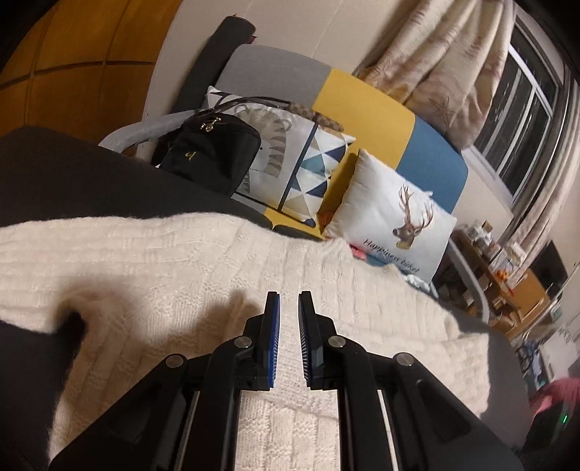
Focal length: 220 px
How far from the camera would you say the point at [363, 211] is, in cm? 69.0 cm
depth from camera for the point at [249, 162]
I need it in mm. 565 mm
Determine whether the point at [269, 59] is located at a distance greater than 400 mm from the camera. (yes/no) yes
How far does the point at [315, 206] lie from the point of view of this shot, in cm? 71.7 cm
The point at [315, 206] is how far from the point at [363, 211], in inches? 6.3 in
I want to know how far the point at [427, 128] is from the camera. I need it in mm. 703 mm
